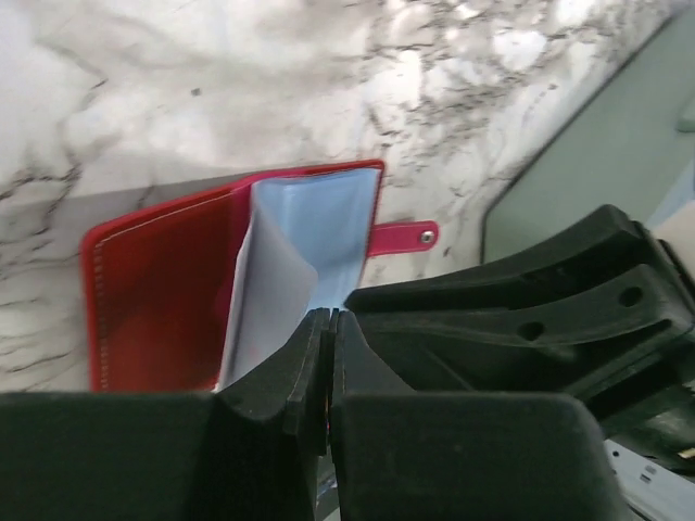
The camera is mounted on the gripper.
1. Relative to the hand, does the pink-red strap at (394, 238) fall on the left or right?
right
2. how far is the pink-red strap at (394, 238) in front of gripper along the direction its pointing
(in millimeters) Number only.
102
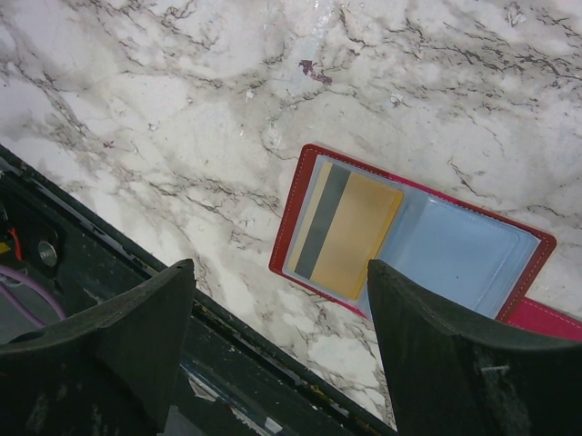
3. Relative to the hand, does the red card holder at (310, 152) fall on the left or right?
right
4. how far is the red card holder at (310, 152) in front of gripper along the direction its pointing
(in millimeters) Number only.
106
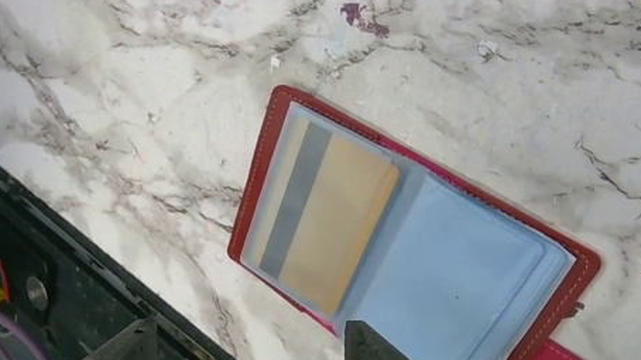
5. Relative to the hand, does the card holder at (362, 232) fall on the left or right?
right
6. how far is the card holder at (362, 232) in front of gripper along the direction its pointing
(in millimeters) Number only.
92
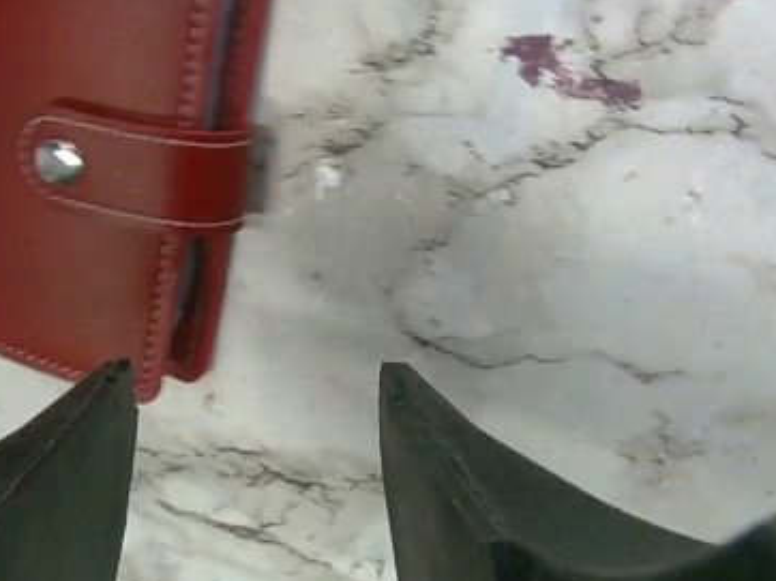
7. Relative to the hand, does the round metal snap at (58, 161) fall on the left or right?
left
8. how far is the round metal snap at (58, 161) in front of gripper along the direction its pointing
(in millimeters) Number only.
45
